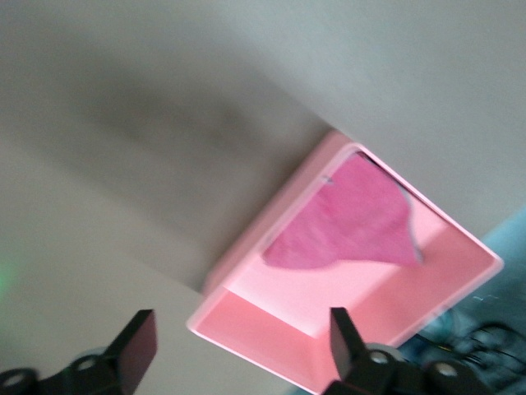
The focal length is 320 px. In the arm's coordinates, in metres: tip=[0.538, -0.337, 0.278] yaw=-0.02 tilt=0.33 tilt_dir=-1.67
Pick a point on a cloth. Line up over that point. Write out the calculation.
Cloth: pixel (350, 219)
Going straight down, the gripper lands at: (260, 151)
Offset right in the image ≈ 0.125 m
Offset up in the image ≈ -0.093 m
Image right, in the arm's axes = (cos(yaw), sin(yaw)) = (cos(-0.02), sin(-0.02)) = (1.000, -0.020)
Image up, in the arm's axes = (-sin(yaw), cos(yaw)) = (0.020, 1.000)
Move = offset right × image right + offset up × image up = 0.125 × (1.000, -0.020) + (-0.093) × (0.020, 1.000) = (0.123, -0.096) m
Target = tip + move = (0.538, -0.337) + (0.123, -0.096) = (0.661, -0.433) m
Length of the move = √(0.123² + (-0.096)²) = 0.156 m
Lined up to begin with (within 0.02 m)? 0.156 ≥ 0.02, so no
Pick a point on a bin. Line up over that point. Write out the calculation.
Bin: pixel (246, 247)
Going straight down, the gripper lands at: (260, 151)
Offset right in the image ≈ -0.016 m
Offset up in the image ≈ -0.101 m
Image right, in the arm's axes = (cos(yaw), sin(yaw)) = (cos(-0.02), sin(-0.02)) = (1.000, -0.020)
Image up, in the arm's axes = (-sin(yaw), cos(yaw)) = (0.020, 1.000)
Move = offset right × image right + offset up × image up = -0.016 × (1.000, -0.020) + (-0.101) × (0.020, 1.000) = (-0.018, -0.101) m
Target = tip + move = (0.538, -0.337) + (-0.018, -0.101) = (0.520, -0.438) m
Length of the move = √((-0.018)² + (-0.101)²) = 0.103 m
Lined up to begin with (within 0.02 m)? 0.103 ≥ 0.02, so no
